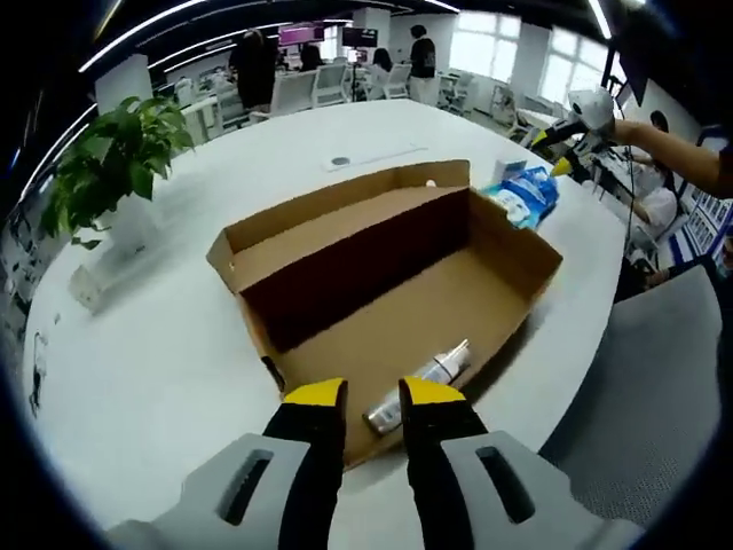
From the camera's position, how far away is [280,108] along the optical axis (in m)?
1.522

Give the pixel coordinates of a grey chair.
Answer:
(653,378)

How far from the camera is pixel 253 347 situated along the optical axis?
9.15 inches

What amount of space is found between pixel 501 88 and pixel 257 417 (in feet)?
17.667

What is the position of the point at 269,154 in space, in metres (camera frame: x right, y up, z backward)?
(-0.273, 0.306, -0.533)

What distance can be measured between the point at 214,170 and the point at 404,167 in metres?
0.503

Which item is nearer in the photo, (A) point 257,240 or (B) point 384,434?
(B) point 384,434

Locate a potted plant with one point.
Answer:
(115,160)

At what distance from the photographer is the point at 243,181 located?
44.8cm

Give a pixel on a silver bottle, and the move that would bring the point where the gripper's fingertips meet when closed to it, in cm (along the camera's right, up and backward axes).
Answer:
(387, 413), offset (1.3, -6.5, -4.9)

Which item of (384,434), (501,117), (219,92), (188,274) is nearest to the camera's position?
(384,434)

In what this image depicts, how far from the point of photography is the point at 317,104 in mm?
2152

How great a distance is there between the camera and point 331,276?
228 mm

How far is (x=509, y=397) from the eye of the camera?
20.4 cm

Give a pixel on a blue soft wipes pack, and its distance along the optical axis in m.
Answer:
[527,196], 0.386 m

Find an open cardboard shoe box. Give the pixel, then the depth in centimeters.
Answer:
(458, 309), 26.9 centimeters

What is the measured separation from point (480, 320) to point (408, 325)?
0.088 m

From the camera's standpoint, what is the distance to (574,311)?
0.269 m

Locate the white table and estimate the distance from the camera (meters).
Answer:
(172, 344), 0.219 meters

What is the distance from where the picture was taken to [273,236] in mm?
315

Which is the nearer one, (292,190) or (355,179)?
(355,179)

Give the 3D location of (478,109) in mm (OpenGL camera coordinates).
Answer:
(2147, 3374, -3861)

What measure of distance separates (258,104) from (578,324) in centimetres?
290.5
